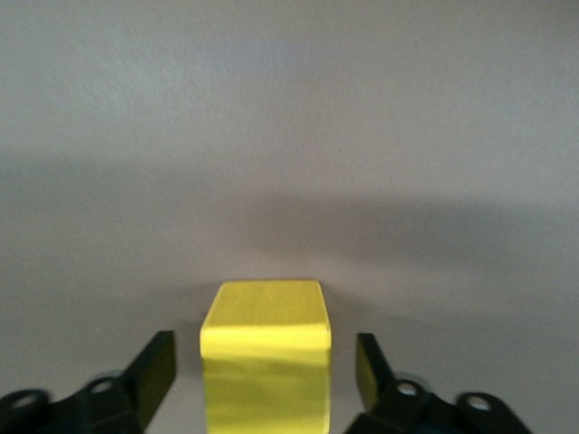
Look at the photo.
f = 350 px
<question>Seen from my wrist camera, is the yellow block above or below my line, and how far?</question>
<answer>Shift 1.9cm up to line up.</answer>
